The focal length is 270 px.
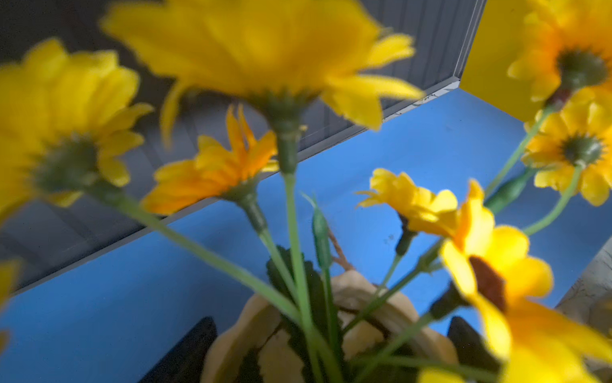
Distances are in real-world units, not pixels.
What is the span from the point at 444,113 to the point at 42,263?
1.694ft

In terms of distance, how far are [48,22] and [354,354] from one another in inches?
13.39

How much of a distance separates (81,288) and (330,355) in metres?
0.19

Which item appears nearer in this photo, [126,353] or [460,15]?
[126,353]

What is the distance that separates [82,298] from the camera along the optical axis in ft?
0.61

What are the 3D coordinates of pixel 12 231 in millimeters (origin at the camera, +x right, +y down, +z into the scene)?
(-322, 39, 332)

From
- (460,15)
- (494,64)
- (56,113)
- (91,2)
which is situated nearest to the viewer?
(56,113)

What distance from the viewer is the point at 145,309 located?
176 millimetres

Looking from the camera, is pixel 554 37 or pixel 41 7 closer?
pixel 554 37

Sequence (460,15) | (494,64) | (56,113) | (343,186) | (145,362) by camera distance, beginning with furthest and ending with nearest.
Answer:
(460,15), (494,64), (343,186), (145,362), (56,113)

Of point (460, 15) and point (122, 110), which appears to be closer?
point (122, 110)

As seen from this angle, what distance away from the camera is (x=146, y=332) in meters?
0.17

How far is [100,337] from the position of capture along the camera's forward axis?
0.17m

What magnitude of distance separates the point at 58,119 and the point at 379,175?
98mm

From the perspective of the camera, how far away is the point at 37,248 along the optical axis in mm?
358

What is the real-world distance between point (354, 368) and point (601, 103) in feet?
0.41

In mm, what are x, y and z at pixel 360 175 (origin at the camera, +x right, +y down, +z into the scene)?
(50, -13, 235)

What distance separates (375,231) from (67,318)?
19.9 cm

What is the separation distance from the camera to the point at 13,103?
0.07 meters

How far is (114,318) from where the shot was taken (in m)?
0.17

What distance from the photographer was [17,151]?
74 mm

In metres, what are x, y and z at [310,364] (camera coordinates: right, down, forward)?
(0.002, 0.042, 0.073)

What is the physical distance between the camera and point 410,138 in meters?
0.26
